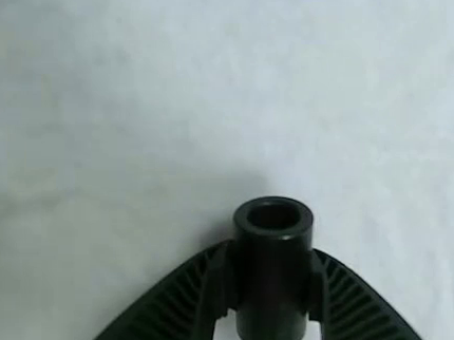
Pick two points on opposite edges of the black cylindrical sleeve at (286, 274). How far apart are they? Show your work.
Actual span ≈ 1.8 cm
Opposite edges: (240, 274), (314, 274)
Apparent span = 314 - 240 = 74 px
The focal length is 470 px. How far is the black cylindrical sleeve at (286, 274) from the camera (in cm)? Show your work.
Distance = focal length × actual span / apparent span = 470 × 1.8 / 74 = 11.4 cm
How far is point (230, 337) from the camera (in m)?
0.128
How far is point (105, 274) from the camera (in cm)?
12.5
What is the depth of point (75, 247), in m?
0.124
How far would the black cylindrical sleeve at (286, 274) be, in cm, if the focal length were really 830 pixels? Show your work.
Distance = focal length × actual span / apparent span = 830 × 1.8 / 74 = 20.2 cm
